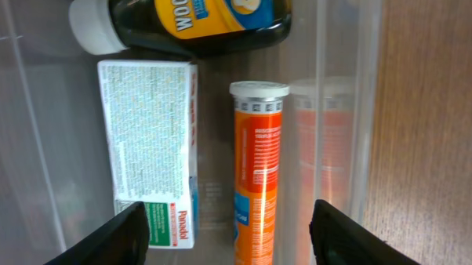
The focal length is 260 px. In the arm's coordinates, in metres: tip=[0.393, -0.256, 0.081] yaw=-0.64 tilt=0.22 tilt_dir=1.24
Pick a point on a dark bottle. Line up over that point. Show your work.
Dark bottle: pixel (194, 19)
Going straight down, the gripper lands at: (238, 156)
Gap right in the picture ≈ -0.023 m
Gap up in the picture ≈ 0.076 m
Picture right, in the arm's axes = (cos(yaw), sin(yaw)) = (cos(-0.64), sin(-0.64)) = (0.802, -0.597)
Picture up, in the arm's axes = (-sin(yaw), cos(yaw)) = (0.597, 0.802)
Move = gap right × picture right + gap up × picture up = -0.023 × (0.802, -0.597) + 0.076 × (0.597, 0.802) = (0.027, 0.075) m
Target = tip + move = (0.393, -0.256) + (0.027, 0.075) = (0.420, -0.181) m
Distance to move = √(0.027² + 0.075²) = 0.080 m
Lined up already (within 0.02 m)? 0.080 ≥ 0.02, so no
